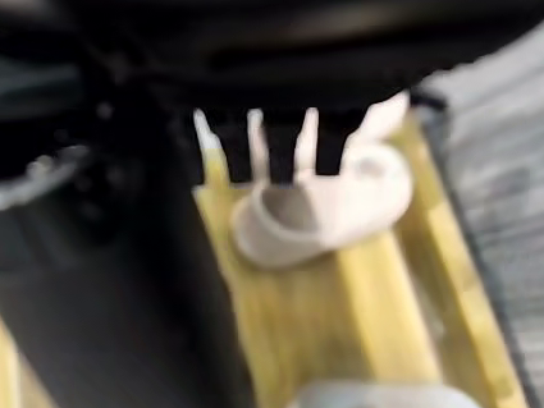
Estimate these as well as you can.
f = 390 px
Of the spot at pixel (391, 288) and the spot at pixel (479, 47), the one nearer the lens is the spot at pixel (479, 47).
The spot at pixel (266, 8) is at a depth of 4.2 cm.
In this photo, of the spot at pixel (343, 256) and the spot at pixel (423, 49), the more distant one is the spot at pixel (343, 256).
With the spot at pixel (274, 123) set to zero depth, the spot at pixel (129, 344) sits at -5.6 cm.
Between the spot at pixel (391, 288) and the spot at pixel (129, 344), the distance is 37.5 cm.
